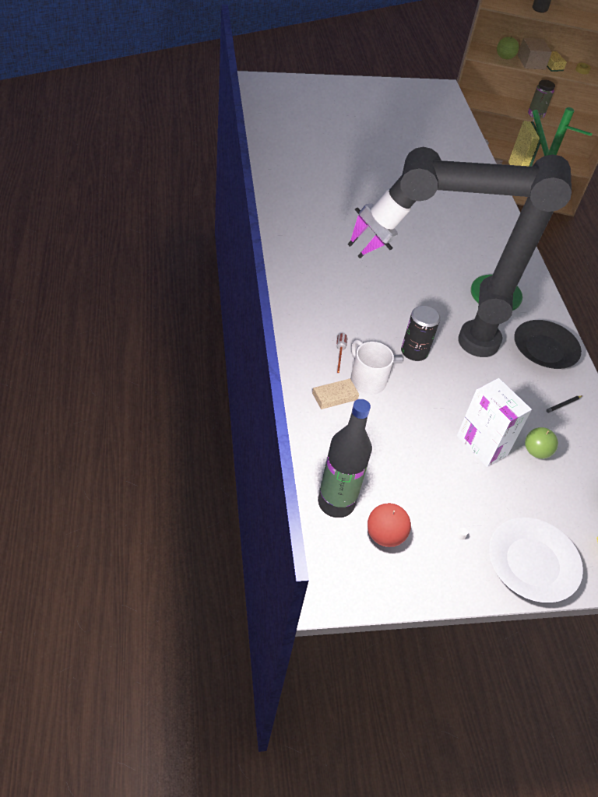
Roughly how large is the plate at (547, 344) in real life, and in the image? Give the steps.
Physical size ≈ 16.0 cm
Opposite edges: (516, 331), (579, 357)
Size in the image = √((579 - 516)² + (357 - 331)²) = 68 px
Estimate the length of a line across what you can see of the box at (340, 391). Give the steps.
Physical size ≈ 9.6 cm
Opposite edges: (315, 398), (356, 388)
Size in the image = √((356 - 315)² + (398 - 388)²) = 42 px
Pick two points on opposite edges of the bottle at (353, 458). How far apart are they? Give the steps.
Physical size ≈ 7.3 cm
Opposite edges: (329, 452), (368, 463)
Size in the image = √((368 - 329)² + (463 - 452)²) = 41 px
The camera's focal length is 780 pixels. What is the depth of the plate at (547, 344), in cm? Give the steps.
Depth = focal length × physical size / size in the image = 780 × 16.0 / 68 = 183.5 cm
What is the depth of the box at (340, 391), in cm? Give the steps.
Depth = focal length × physical size / size in the image = 780 × 9.6 / 42 = 178.3 cm
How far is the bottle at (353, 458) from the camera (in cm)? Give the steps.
Depth = focal length × physical size / size in the image = 780 × 7.3 / 41 = 138.9 cm
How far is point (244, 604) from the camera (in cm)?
211.5
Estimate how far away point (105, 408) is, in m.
2.493
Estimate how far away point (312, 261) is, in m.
2.017
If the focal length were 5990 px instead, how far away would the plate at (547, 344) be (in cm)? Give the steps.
Depth = focal length × physical size / size in the image = 5990 × 16.0 / 68 = 1409.4 cm
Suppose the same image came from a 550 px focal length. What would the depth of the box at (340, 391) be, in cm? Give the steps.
Depth = focal length × physical size / size in the image = 550 × 9.6 / 42 = 125.7 cm
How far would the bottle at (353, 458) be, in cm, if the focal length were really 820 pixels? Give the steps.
Depth = focal length × physical size / size in the image = 820 × 7.3 / 41 = 146.0 cm
